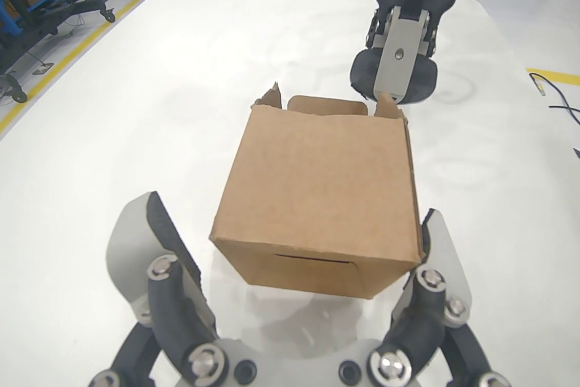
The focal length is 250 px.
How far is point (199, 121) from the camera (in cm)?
24.3
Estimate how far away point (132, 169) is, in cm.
21.3
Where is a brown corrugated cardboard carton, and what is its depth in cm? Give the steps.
Pixel: (319, 209)
Opposite edges: (227, 180), (416, 201)
Size in pixels = sqrt((416 - 227)^2 + (201 - 180)^2) = 190 px
Real size ≈ 8.0 cm
Distance = focal length * real size / size in pixels = 250 * 8.0 / 190 = 10.5 cm
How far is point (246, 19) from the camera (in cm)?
35.7
